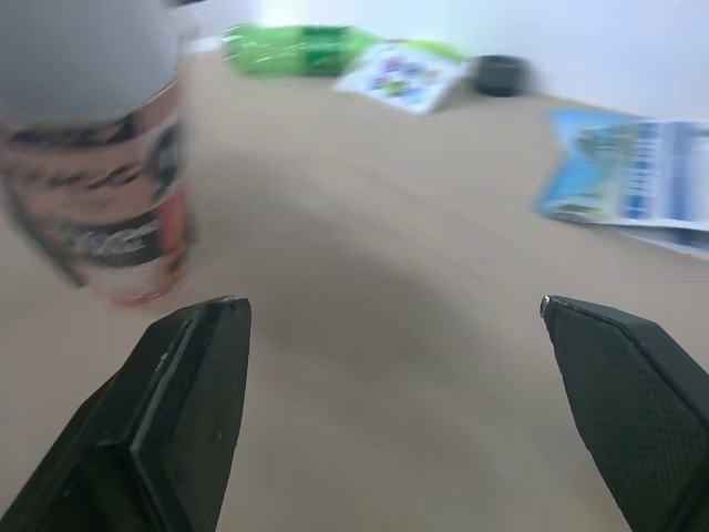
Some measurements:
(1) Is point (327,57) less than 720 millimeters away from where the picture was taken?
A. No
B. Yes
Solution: B
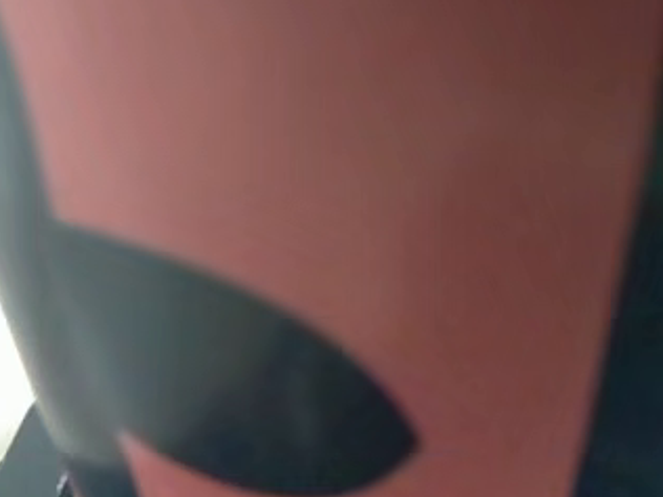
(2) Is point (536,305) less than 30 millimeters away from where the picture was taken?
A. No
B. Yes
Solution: A
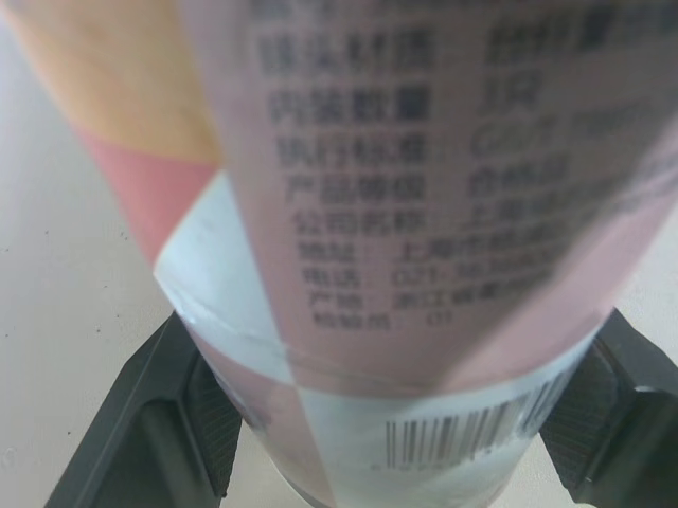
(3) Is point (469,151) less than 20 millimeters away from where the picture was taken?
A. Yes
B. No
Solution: B
